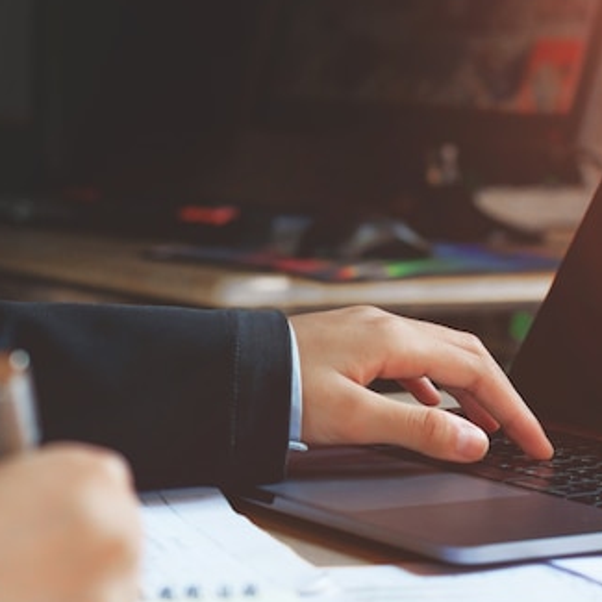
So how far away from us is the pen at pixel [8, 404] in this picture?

92.8 cm

